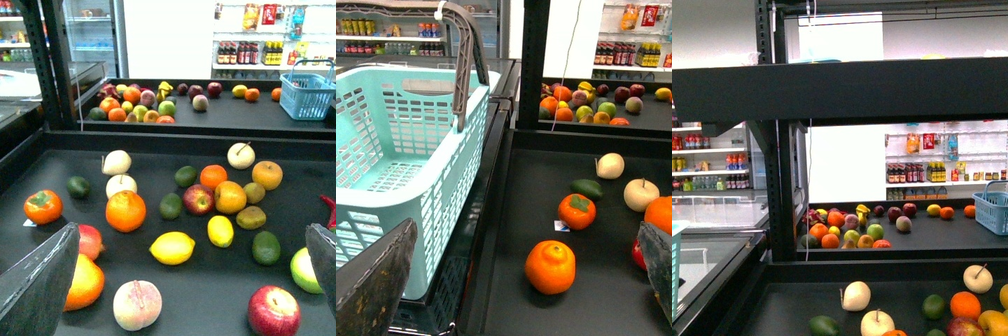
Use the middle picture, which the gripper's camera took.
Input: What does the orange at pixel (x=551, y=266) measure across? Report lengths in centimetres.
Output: Approximately 9.2cm.
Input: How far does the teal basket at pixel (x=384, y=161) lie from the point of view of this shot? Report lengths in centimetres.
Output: Approximately 56.3cm.
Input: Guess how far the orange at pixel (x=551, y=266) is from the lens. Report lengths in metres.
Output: Approximately 0.486m.
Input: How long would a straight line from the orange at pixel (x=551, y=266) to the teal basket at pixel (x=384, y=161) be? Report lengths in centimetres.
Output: Approximately 38.1cm.
